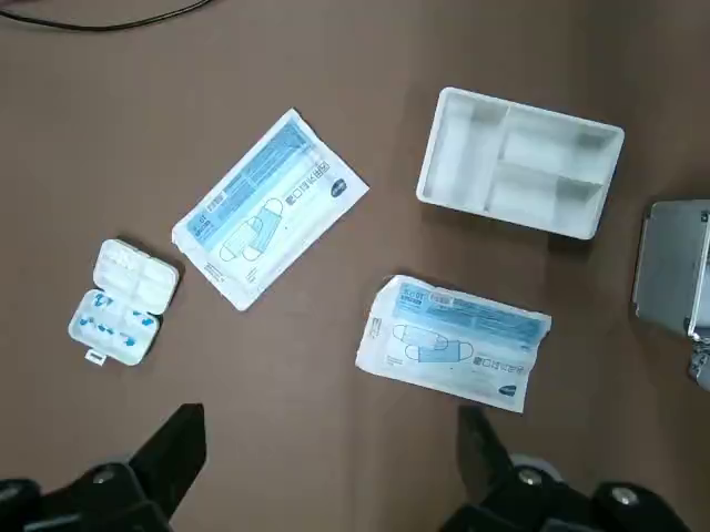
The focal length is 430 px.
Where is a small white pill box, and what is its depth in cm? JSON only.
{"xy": [114, 320], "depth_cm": 60.1}
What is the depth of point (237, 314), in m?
0.605
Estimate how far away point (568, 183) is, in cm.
56.8
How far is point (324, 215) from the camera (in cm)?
58.0
